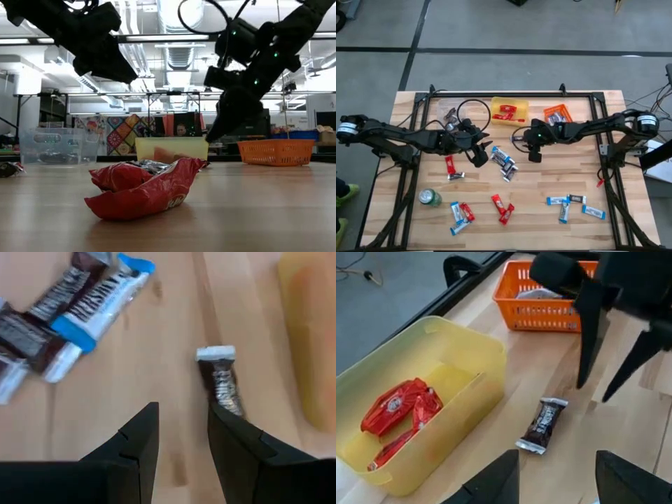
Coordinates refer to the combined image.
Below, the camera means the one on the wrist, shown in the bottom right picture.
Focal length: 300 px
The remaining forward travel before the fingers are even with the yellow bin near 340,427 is 0.191m.
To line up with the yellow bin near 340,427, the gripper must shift left.
